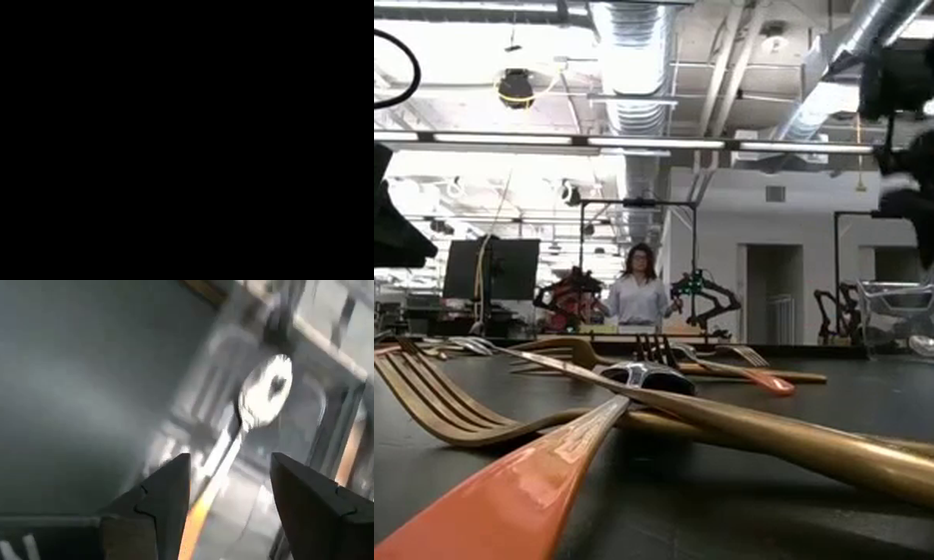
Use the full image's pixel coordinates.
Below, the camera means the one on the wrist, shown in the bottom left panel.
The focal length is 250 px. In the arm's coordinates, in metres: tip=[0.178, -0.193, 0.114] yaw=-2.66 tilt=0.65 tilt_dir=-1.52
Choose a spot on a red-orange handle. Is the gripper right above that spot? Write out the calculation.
Red-orange handle: at (195, 524)
Going straight down, the gripper lands at: (177, 470)
Gap right in the image ≈ 0.017 m
Gap up in the image ≈ -0.045 m
Image right, in the arm's axes = (cos(yaw), sin(yaw)) = (cos(-2.66), sin(-2.66)) = (-0.886, -0.463)
Image up, in the arm's axes = (-sin(yaw), cos(yaw)) = (0.463, -0.886)
Move = gap right × image right + gap up × image up = 0.017 × (-0.886, -0.463) + (-0.045) × (0.463, -0.886) = (-0.036, 0.032) m
New position = tip + move = (0.178, -0.193) + (-0.036, 0.032) = (0.142, -0.161) m
Length of the move = √((-0.036)² + 0.032²) = 0.048 m
Lined up (within 0.02 m)? 0.048 ≥ 0.02, so no
